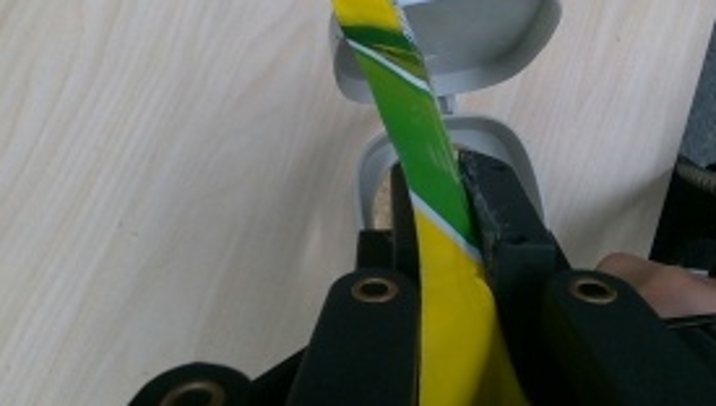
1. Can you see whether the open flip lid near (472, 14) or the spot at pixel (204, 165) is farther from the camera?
The spot at pixel (204, 165).
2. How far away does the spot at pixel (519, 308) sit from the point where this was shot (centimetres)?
Roughly 8.1 centimetres.
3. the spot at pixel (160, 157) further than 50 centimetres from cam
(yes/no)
No.
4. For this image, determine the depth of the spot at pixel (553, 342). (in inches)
Roughly 2.7 inches.
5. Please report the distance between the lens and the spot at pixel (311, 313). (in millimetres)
Roughly 317 millimetres.
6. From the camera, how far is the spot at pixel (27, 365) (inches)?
Roughly 12.3 inches.
